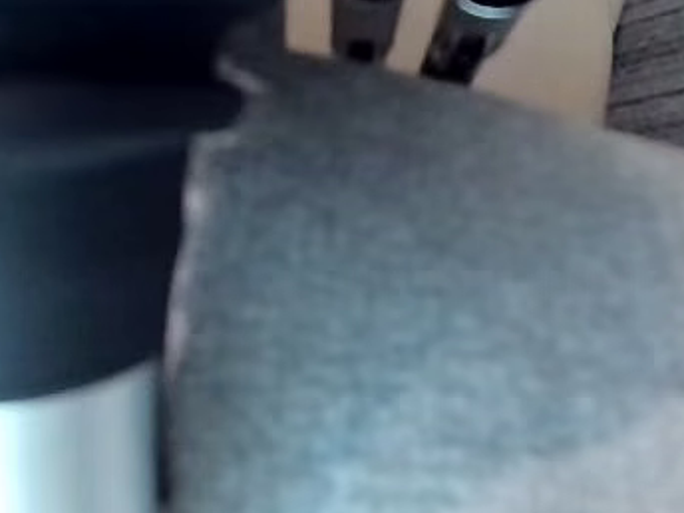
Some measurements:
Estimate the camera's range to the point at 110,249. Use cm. 4.9 centimeters
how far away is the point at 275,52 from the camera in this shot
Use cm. 10.0 centimeters
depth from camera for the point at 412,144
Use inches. 3.7 inches
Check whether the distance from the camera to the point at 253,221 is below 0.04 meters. no
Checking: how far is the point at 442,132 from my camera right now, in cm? 9.7 centimeters
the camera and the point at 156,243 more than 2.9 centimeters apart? yes
